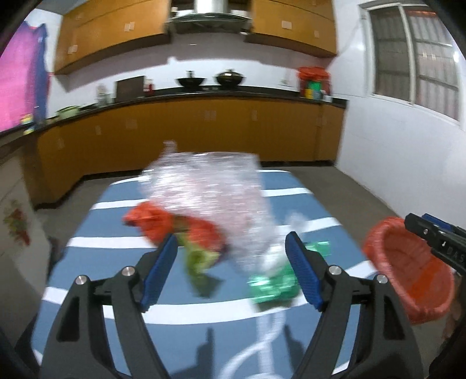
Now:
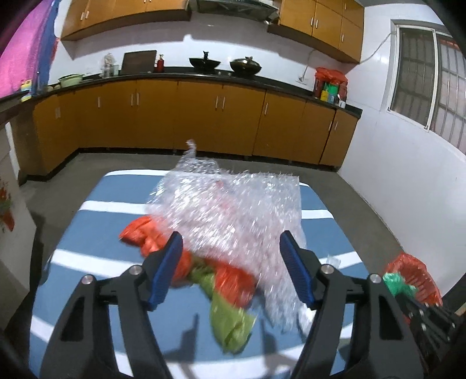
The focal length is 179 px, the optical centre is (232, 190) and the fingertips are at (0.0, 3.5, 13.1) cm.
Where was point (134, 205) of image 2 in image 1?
[134, 201]
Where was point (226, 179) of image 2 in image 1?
[200, 164]
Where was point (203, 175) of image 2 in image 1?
[182, 165]
